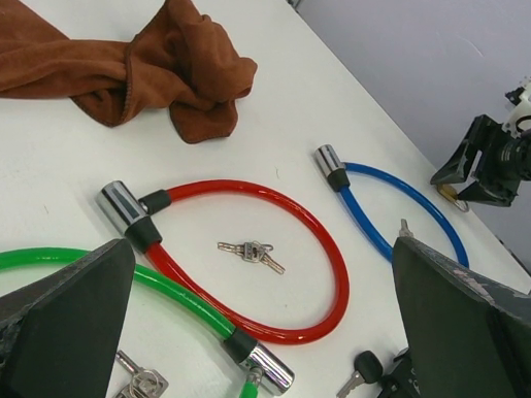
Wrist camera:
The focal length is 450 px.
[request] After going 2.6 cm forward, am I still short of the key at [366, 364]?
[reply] yep
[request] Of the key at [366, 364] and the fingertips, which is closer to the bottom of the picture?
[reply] the key at [366, 364]
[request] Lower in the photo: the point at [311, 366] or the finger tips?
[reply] the point at [311, 366]
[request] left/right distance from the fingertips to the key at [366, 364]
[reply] right: 3.5 in
